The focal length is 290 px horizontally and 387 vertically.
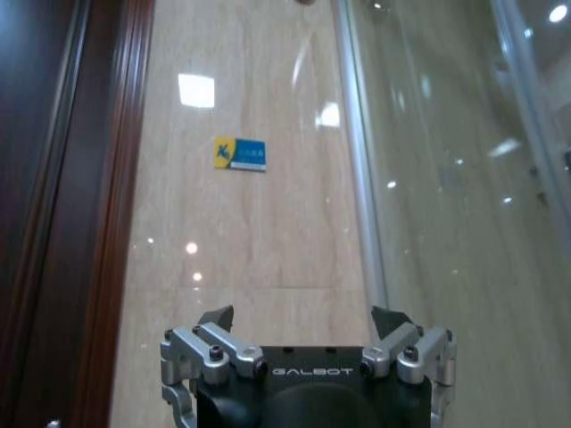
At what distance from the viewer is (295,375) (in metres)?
0.129

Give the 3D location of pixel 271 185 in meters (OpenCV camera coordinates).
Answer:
(-0.037, -0.058, 0.679)

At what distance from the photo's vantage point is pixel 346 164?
75.2 centimetres

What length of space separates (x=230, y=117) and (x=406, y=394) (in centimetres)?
65.7

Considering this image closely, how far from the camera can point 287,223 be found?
2.175 feet

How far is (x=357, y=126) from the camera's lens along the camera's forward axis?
2.503ft

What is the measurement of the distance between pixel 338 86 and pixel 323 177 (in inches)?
9.13

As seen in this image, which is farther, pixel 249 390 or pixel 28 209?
pixel 28 209

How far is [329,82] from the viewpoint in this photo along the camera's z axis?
0.829m

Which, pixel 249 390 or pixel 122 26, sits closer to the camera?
pixel 249 390

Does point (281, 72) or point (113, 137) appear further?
point (281, 72)

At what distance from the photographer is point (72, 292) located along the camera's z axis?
0.613 meters

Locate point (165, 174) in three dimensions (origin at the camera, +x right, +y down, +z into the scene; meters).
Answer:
(-0.261, -0.072, 0.623)

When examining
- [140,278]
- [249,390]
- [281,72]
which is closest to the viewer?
[249,390]

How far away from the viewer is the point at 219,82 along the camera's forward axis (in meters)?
0.727

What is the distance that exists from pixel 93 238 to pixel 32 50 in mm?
462

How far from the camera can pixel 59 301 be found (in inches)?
23.70

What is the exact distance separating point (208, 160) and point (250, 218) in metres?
0.137

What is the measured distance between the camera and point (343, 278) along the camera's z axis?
2.166ft

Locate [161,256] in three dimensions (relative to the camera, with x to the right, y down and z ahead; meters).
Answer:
(-0.248, 0.055, 0.574)

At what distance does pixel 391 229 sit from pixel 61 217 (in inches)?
29.58

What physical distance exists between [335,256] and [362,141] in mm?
243

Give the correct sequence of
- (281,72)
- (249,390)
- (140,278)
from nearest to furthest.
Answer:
(249,390)
(140,278)
(281,72)
